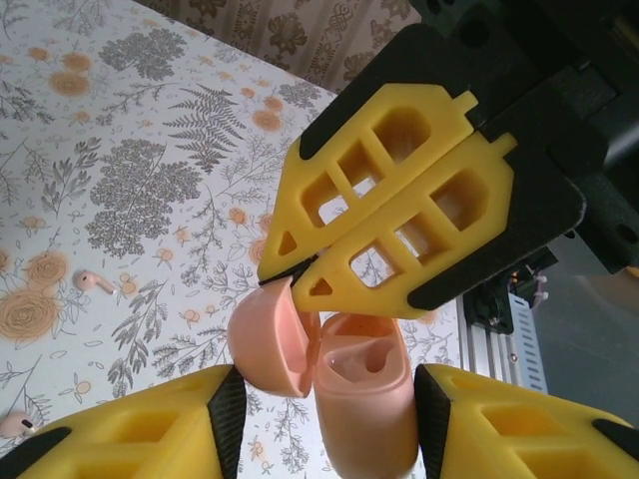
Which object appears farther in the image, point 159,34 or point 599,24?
point 159,34

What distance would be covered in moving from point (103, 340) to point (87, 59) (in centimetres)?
36.3

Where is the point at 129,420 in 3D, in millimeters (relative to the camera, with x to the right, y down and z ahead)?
(-34, 32, 68)

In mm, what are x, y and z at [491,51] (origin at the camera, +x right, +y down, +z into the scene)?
(33, -37, 76)

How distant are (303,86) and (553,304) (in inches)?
20.22

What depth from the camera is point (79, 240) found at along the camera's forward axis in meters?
0.360

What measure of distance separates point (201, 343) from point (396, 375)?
0.313 metres

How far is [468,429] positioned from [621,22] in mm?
79

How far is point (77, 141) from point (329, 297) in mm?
434

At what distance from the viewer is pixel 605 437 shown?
0.057m

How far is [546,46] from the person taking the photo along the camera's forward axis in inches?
2.96

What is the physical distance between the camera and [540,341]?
52.7cm

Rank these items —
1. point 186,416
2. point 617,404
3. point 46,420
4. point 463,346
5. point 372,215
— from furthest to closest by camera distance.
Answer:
point 617,404 > point 463,346 > point 46,420 > point 372,215 > point 186,416

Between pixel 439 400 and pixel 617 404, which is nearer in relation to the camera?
pixel 439 400

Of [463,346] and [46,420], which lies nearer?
[46,420]

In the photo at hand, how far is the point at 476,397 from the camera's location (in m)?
0.069

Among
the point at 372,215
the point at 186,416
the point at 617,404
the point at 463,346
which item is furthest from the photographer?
the point at 617,404

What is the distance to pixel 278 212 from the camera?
9.6cm

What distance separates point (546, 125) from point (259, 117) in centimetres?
51.4

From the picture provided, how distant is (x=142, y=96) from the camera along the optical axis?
48.2 cm

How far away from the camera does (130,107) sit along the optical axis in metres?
0.466

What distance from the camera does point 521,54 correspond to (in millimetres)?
75

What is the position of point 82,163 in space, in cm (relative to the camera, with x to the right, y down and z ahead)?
(-25.1, -8.0, 40.2)
